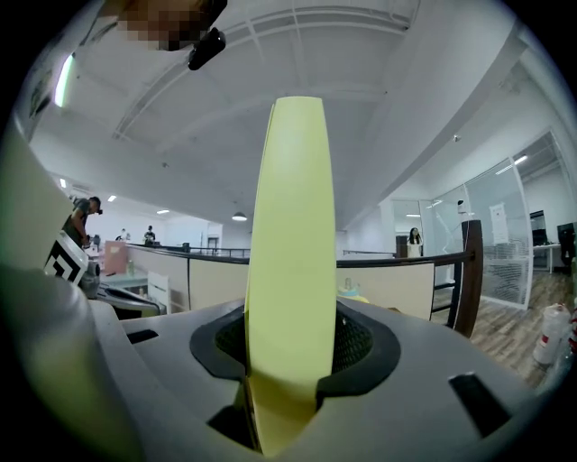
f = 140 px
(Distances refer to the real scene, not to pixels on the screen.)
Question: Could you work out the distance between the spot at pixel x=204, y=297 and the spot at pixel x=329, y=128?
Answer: Approximately 342 centimetres

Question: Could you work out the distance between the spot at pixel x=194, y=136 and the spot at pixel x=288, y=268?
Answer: Approximately 393 centimetres

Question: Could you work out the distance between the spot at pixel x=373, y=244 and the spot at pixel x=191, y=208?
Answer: Approximately 621 centimetres

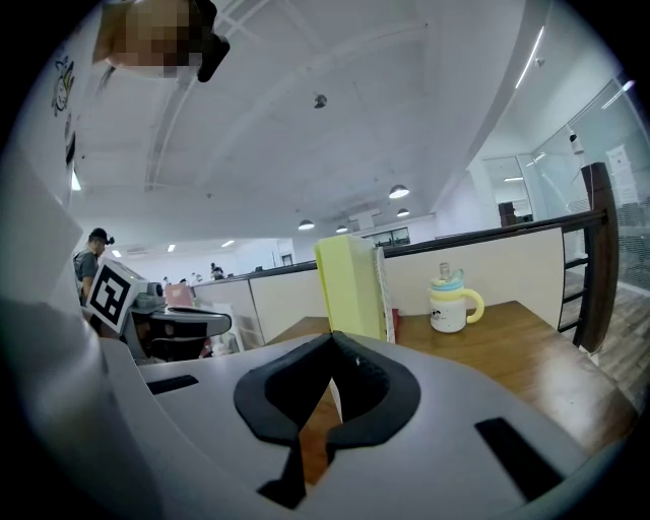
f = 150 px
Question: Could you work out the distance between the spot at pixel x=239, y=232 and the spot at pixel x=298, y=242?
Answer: Approximately 248 centimetres

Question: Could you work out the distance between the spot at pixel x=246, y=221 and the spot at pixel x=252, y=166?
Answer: Approximately 195 centimetres

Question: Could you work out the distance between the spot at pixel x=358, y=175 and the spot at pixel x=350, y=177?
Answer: Approximately 22 centimetres

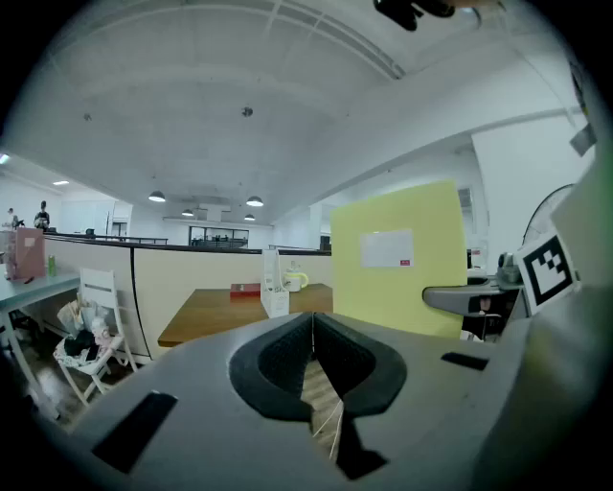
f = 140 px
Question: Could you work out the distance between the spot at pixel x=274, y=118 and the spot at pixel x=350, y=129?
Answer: Approximately 150 centimetres

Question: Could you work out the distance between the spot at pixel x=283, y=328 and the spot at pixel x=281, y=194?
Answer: Approximately 528 centimetres

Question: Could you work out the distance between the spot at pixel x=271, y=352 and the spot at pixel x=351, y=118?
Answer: Approximately 317 centimetres

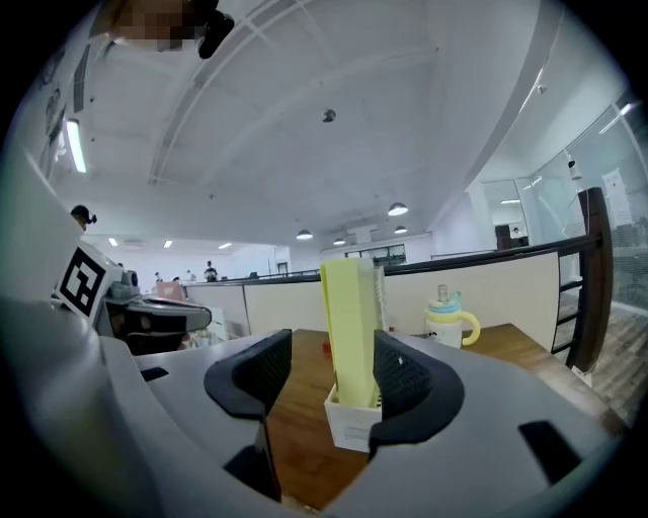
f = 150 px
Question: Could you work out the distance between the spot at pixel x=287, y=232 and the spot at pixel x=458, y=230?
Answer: Approximately 538 centimetres

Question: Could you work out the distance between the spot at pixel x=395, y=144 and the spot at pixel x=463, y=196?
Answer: Approximately 177 centimetres

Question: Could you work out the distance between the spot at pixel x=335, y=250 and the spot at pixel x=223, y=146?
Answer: Approximately 576 centimetres

